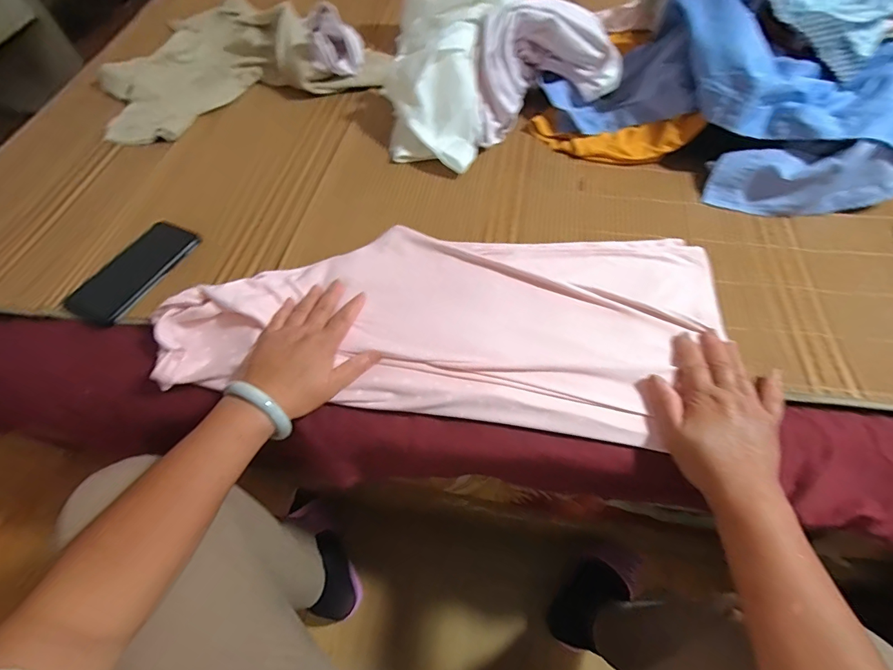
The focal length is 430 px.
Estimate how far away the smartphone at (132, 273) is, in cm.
55.4
